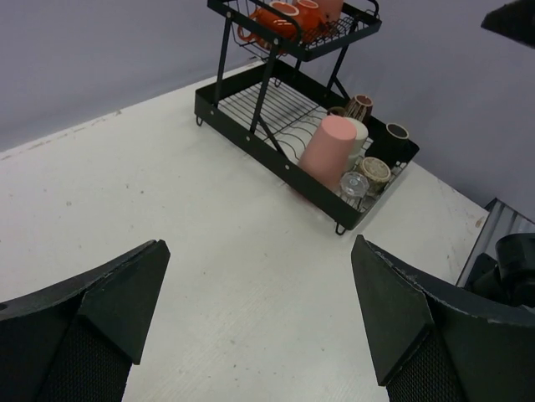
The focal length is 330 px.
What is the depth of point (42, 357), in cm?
7.1
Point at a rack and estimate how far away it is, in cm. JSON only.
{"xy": [238, 109], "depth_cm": 73.0}
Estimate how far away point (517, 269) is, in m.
0.44
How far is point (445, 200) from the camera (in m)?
0.71
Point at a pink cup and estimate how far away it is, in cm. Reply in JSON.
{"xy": [323, 158], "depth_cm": 53.6}
